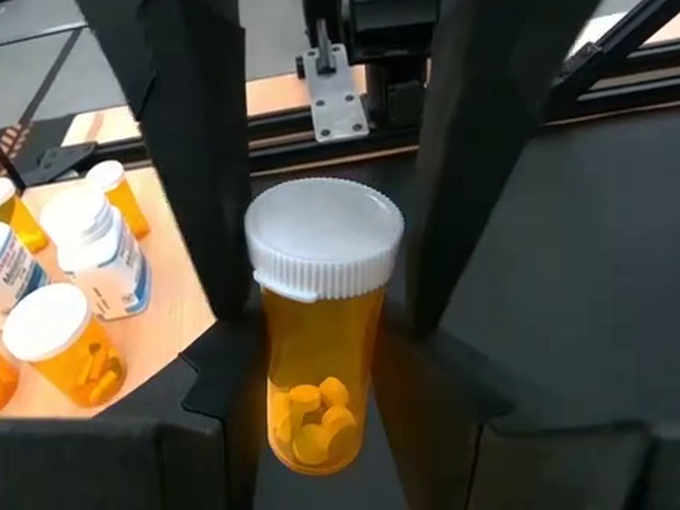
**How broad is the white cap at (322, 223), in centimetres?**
2.4 centimetres

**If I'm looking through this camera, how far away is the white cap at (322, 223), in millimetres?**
79 millimetres

